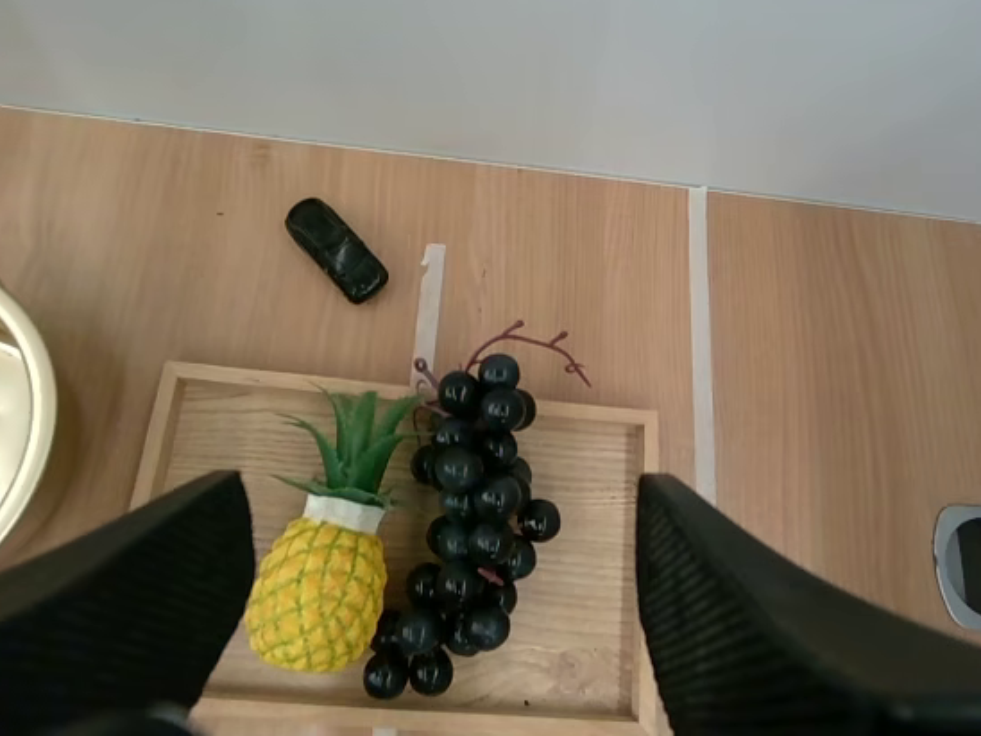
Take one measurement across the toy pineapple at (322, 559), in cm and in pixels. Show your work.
Real span ≈ 12.0 cm
Opposite edges: (304, 669), (350, 396)
Apparent span = √((350 - 304)² + (669 - 396)²) = 277 px
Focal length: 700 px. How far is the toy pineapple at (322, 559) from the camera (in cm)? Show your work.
Distance = focal length · real span / apparent span = 700 · 12.0 / 277 = 30.3 cm
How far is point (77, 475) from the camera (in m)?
0.36
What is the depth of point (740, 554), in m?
0.08
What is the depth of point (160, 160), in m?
0.42
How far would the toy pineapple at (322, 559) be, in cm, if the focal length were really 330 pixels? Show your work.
Distance = focal length · real span / apparent span = 330 · 12.0 / 277 = 14.3 cm
